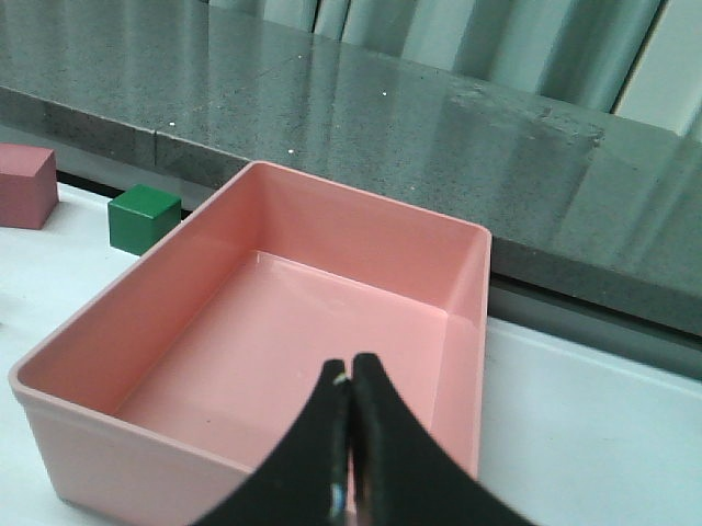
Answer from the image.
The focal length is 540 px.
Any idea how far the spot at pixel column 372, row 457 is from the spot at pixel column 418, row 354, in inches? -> It's about 16.5 inches.
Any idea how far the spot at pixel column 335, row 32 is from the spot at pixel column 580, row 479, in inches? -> It's about 36.4 inches.
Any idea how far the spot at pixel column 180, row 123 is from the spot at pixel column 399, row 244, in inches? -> It's about 10.5 inches.
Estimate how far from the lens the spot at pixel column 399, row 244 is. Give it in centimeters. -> It's about 52.5 centimeters away.
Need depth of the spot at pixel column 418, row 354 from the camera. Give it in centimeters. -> Close to 48.6 centimeters.
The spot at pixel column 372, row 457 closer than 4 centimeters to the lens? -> No.
